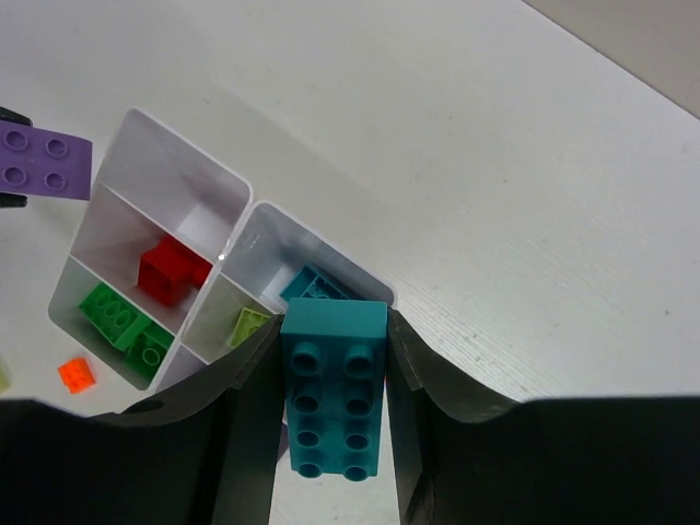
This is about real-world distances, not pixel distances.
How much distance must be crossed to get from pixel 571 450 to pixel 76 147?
25.3 cm

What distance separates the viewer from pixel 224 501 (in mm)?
72

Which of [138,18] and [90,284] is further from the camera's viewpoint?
[138,18]

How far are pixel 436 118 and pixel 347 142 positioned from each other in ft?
0.28

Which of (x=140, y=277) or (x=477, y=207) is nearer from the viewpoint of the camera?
(x=140, y=277)

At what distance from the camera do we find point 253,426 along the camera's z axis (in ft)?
0.30

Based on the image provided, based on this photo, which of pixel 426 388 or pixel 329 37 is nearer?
pixel 426 388

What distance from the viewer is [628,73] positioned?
397mm

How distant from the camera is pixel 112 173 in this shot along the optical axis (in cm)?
26.7

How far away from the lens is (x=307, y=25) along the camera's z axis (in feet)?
1.34

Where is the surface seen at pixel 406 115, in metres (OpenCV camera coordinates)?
(0.049, -0.136, 0.391)

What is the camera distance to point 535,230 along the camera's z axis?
37.1cm

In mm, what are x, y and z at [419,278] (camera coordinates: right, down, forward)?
(57, 11, 364)

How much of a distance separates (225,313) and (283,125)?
0.601 ft

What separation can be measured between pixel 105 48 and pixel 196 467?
46.8 cm

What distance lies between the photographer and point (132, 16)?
16.19 inches

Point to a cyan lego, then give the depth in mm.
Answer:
[334,383], 132 mm

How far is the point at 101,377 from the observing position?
0.35 metres
